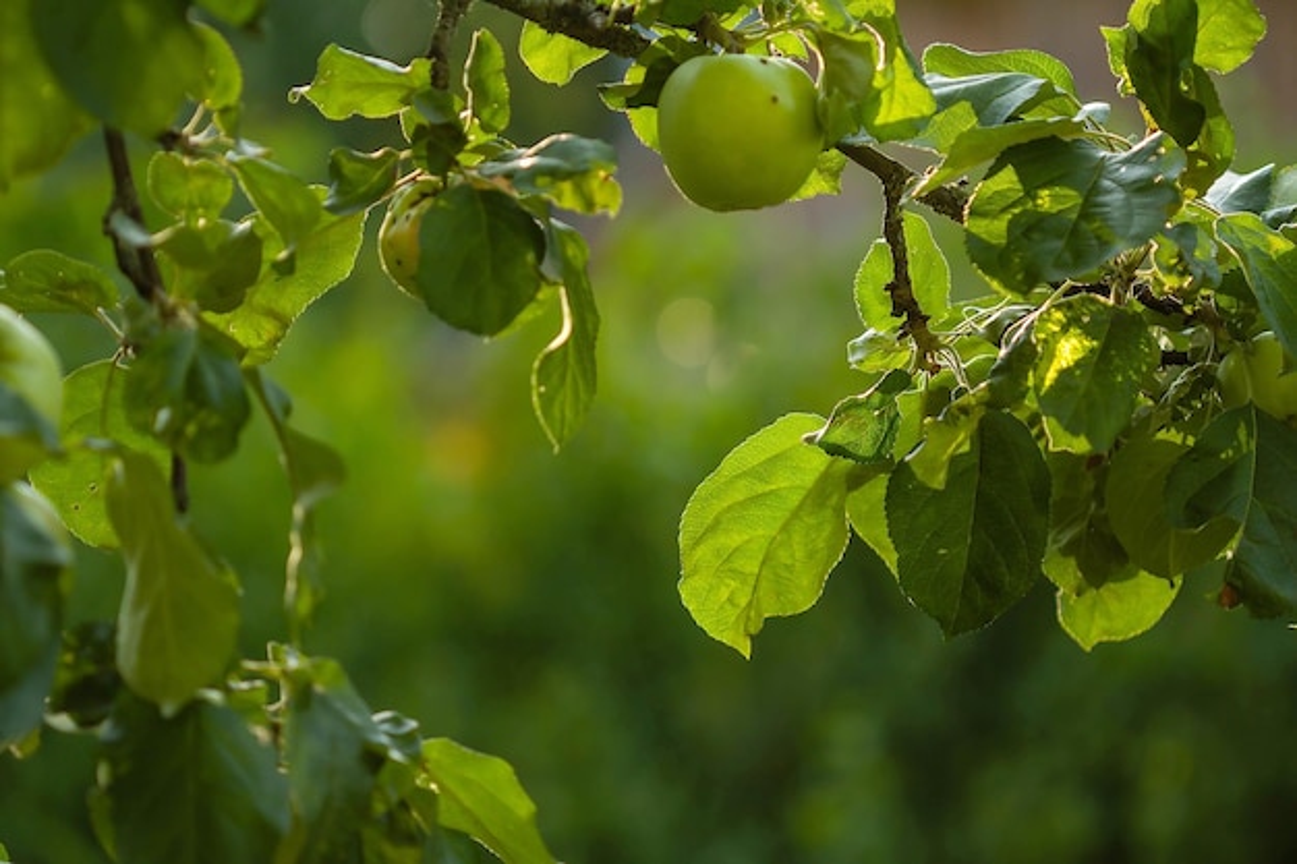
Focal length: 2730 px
**Question:** For a 8.8 centimetres opening, is the unripe green apple at (738, 129) narrow enough? Return a boolean.
**Answer:** true

**Question:** Measure the green leaf at (305, 498) for me, longest side. Tell me briefly.
**Answer:** around 8.6 centimetres

**Question:** Which one is less deep in the scene, the unripe green apple at (738, 129) or the green leaf at (305, 498)? Tell me briefly.
**Answer:** The green leaf, it seems.

**Question:** What is the longest dimension of the dark green leaf at (166, 593)? Tell me briefly.
**Answer:** Estimated 7.8 centimetres.

